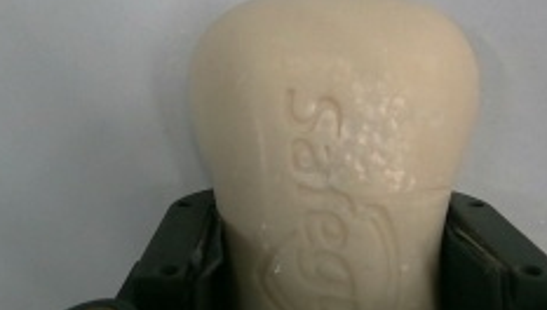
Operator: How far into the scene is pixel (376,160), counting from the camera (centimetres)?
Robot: Somewhere near 7.5 cm.
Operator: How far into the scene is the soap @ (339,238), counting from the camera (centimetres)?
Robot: Somewhere near 7.4 cm.
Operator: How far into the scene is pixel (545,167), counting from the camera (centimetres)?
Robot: Somewhere near 11.3 cm.
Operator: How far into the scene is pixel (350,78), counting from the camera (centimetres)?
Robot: Somewhere near 7.5 cm.
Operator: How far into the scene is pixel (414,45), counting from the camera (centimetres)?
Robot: Somewhere near 7.8 cm.
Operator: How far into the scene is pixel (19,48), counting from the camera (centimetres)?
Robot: Somewhere near 11.4 cm.
